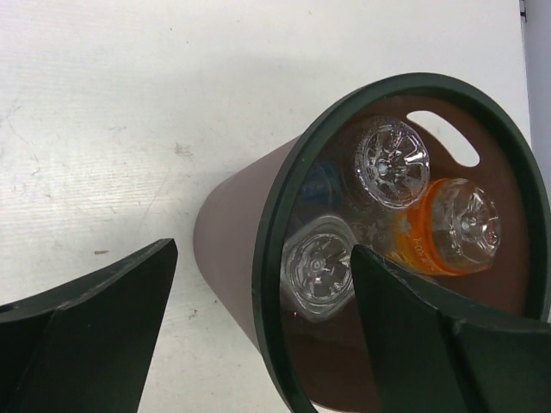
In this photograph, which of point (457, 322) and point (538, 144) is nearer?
point (457, 322)

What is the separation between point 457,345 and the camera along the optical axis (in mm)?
63

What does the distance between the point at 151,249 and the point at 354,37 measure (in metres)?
0.431

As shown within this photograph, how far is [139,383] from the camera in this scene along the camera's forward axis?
0.115m

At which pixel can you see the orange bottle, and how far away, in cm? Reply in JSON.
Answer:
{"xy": [448, 228], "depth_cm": 20.5}

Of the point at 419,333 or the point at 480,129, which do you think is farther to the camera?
the point at 480,129

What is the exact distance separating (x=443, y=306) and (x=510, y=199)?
182 millimetres

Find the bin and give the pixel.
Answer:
(228, 249)

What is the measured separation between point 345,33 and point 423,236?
344 mm

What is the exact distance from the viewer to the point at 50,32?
0.310 metres

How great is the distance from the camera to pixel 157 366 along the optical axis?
0.345 m

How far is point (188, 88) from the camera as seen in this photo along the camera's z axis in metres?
0.361

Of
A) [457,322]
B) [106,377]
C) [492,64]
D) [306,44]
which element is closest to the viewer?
[457,322]

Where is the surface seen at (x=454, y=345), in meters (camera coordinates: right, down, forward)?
(0.035, 0.026, 0.064)

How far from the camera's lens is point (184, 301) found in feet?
1.171

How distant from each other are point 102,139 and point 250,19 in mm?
217

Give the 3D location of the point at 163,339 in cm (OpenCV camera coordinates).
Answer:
(-11.4, 13.3, 34.7)

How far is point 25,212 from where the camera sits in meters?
0.301

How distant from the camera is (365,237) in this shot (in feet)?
0.681
